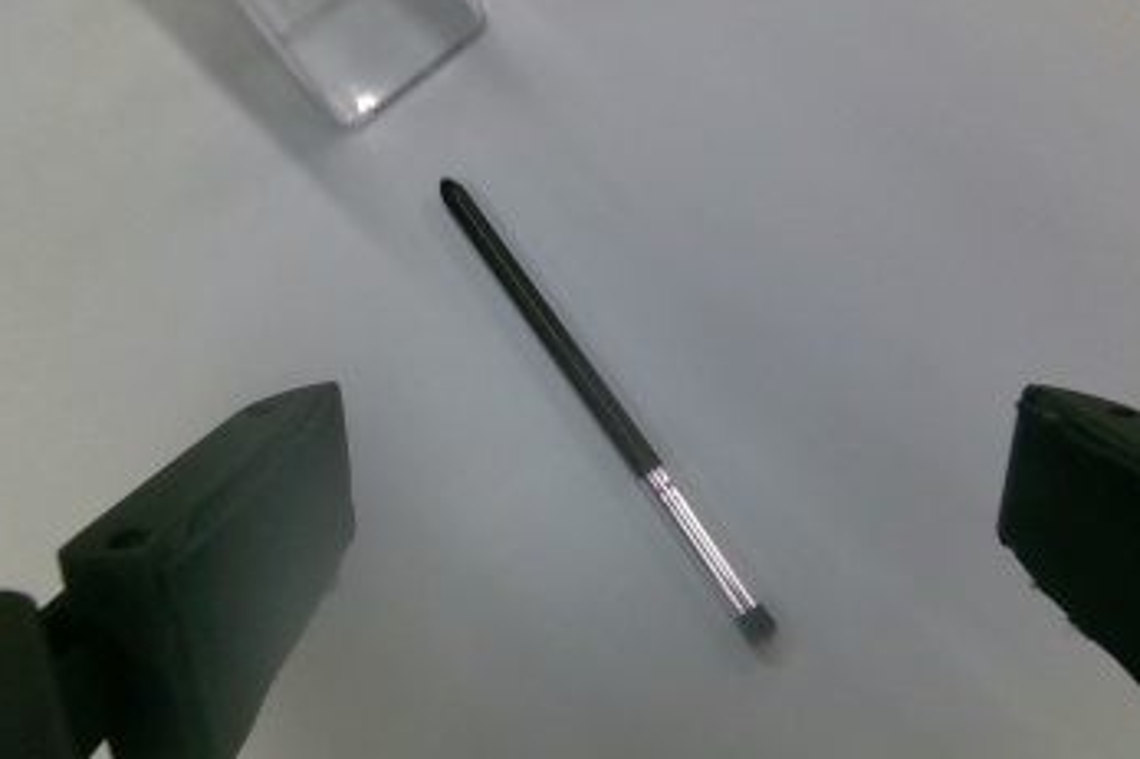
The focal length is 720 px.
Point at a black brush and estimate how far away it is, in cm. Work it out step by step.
Position in the image: (602, 409)
Edge pixels: (446, 178), (767, 639)
Apparent span = √((767 − 446)² + (639 − 178)²) = 562 px
Actual span ≈ 15.1 cm
Depth = focal length × actual span / apparent span = 720 × 15.1 / 562 = 19.3 cm
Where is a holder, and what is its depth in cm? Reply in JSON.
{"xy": [359, 37], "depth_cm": 21.9}
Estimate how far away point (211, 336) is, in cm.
20.2
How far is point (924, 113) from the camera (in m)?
0.21
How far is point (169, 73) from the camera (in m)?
0.22
